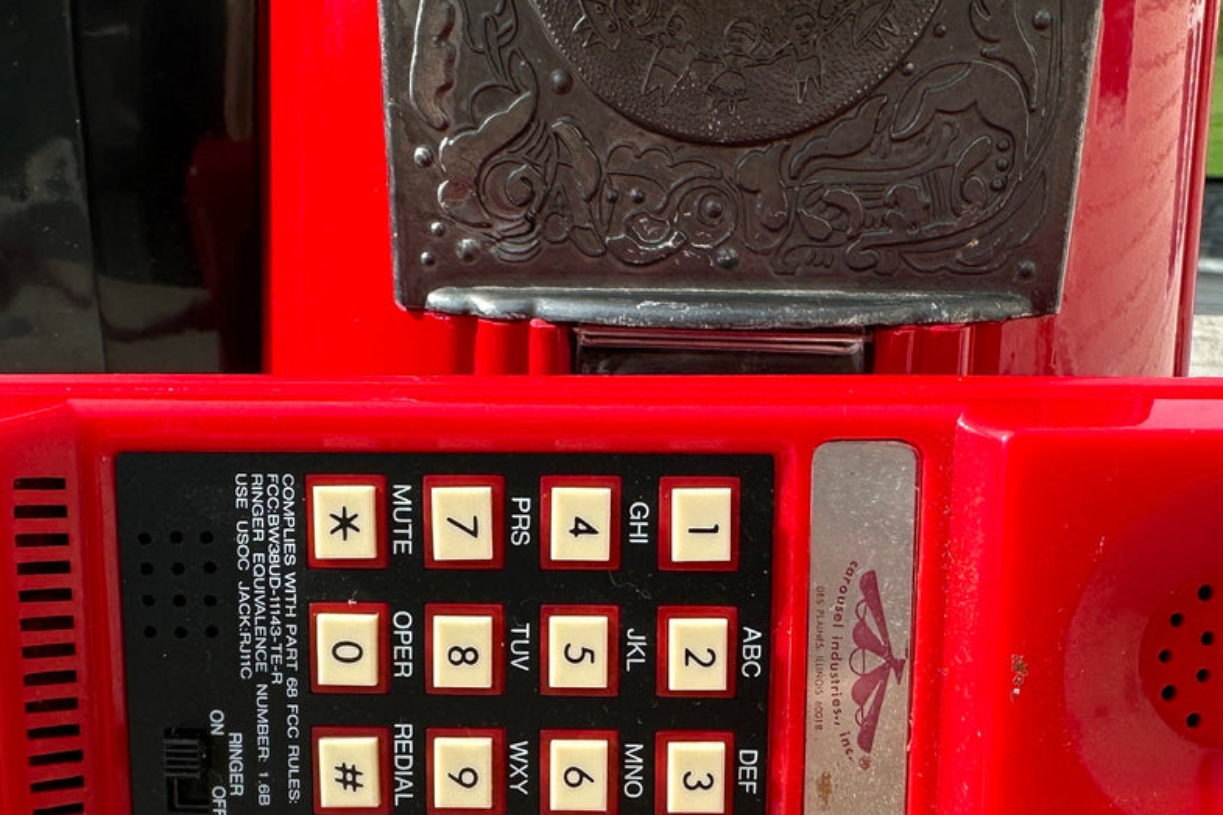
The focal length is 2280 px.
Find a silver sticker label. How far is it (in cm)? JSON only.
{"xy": [860, 647], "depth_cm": 27.8}
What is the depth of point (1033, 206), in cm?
28.4
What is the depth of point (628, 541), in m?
0.28
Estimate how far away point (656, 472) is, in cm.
27.8
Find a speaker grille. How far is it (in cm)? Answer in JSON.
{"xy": [47, 647], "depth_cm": 28.0}
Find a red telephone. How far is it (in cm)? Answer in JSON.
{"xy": [680, 635], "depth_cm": 28.1}
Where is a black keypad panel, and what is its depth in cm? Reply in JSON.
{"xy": [446, 642], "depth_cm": 28.3}
